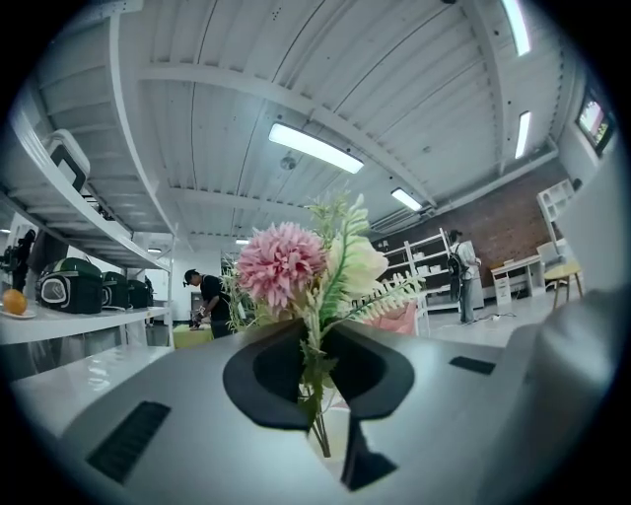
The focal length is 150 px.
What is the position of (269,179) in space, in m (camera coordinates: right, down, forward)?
(-0.705, -1.108, 2.260)

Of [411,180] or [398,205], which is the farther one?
[398,205]

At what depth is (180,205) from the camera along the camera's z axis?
234.0cm

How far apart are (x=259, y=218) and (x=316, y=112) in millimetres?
2675

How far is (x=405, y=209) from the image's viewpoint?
11.839ft

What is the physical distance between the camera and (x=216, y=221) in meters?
3.208

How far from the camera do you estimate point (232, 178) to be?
6.809 feet

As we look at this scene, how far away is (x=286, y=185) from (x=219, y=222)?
6.709 ft

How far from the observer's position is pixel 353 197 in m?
3.092

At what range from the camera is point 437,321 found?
245.9 centimetres

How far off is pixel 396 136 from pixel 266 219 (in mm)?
3110

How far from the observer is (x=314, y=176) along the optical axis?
2337mm

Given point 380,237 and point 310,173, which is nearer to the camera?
point 310,173

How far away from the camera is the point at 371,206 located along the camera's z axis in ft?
11.576

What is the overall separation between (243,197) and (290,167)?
140.8 centimetres

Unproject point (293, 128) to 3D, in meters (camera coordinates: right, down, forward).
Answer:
(-0.183, -1.114, 1.180)

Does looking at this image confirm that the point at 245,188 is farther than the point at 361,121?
Yes
